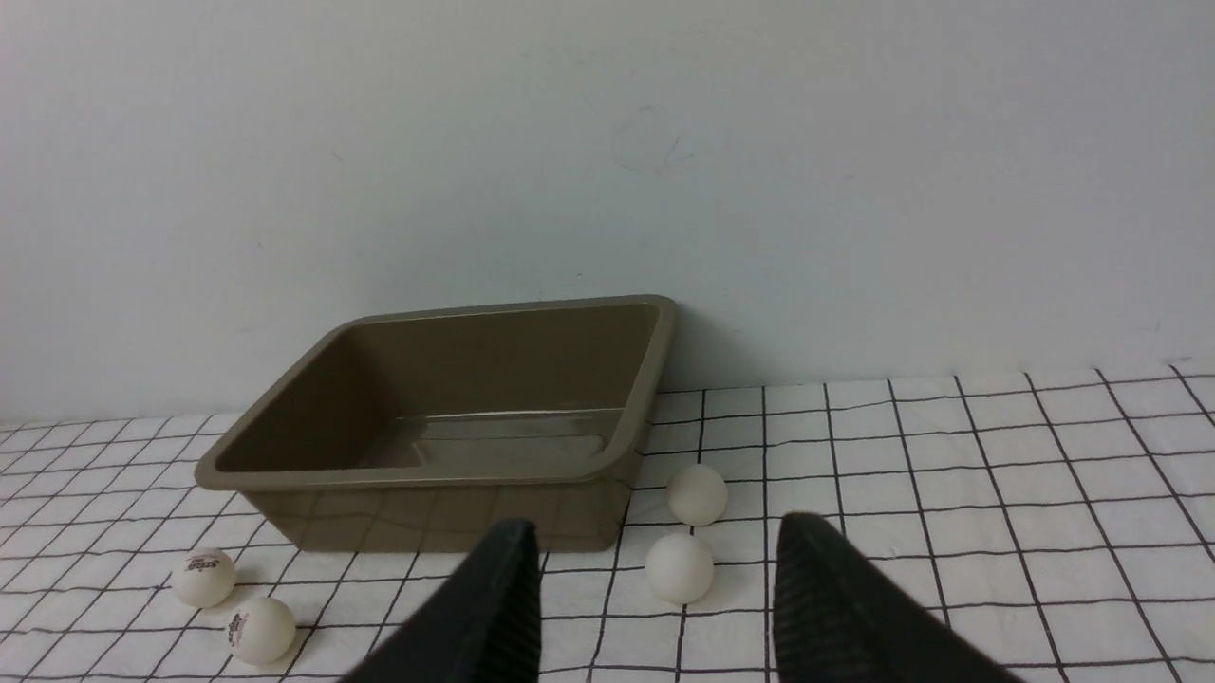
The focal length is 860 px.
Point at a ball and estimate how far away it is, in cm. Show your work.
Position in the image: (677, 561)
Edges: (668, 535), (690, 602)
Size in the image = √((690 − 668)² + (602 − 535)²) = 71 px
Actual size ≈ 3.9 cm
Depth = focal length × actual size / size in the image = 860 × 3.9 / 71 = 47.2 cm
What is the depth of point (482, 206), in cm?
65.6
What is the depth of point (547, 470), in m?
0.496
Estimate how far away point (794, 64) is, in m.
0.557
